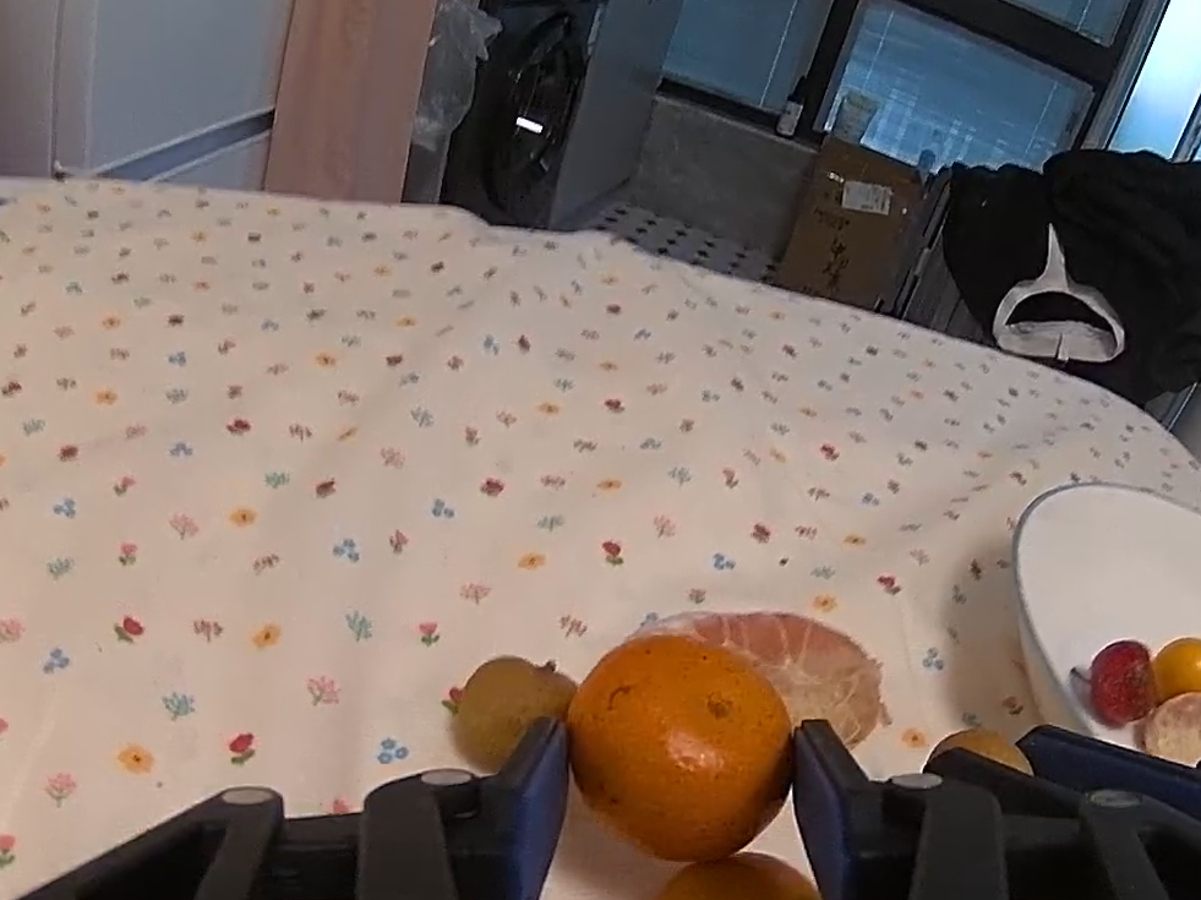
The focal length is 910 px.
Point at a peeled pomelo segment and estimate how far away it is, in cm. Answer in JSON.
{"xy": [819, 670], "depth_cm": 23.2}
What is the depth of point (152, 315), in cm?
29.4
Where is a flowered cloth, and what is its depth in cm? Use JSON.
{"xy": [153, 498], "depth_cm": 22.3}
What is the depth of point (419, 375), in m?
0.307
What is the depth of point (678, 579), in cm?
26.8
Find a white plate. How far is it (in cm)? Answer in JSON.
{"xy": [1106, 560], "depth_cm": 31.1}
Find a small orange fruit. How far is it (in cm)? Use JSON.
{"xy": [677, 731], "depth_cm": 14.3}
